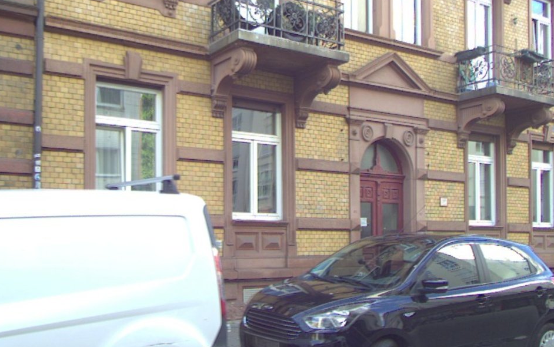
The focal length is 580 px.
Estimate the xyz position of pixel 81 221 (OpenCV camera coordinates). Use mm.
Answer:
(-1305, 301, 3720)

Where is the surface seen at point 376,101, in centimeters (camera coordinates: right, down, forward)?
(198, -139, 1243)

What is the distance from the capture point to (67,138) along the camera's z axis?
27.1 feet

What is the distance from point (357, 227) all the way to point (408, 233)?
1.34m

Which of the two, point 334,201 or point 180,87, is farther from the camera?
point 334,201

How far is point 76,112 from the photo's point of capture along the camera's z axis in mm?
8429

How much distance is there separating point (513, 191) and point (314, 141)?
648 centimetres

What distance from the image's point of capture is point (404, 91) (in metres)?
13.0

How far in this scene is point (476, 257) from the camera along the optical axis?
6356mm

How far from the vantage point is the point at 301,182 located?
11.1 meters

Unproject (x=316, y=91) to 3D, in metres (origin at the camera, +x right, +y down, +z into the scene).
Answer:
(0.65, -1.39, 10.66)

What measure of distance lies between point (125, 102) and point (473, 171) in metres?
8.78

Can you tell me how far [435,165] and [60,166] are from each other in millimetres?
8507

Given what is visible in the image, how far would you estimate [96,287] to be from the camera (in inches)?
145

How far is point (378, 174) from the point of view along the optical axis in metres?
12.7

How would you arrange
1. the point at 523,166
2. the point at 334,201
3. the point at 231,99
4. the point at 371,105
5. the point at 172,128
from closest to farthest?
the point at 172,128
the point at 231,99
the point at 334,201
the point at 371,105
the point at 523,166

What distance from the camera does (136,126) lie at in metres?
9.25

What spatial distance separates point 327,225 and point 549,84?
28.5 ft

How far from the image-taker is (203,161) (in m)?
9.78

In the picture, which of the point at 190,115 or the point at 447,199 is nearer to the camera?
the point at 190,115

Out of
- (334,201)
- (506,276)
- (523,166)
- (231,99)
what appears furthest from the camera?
(523,166)

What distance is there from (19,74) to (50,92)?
50cm

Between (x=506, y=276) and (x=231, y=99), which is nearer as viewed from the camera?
(x=506, y=276)
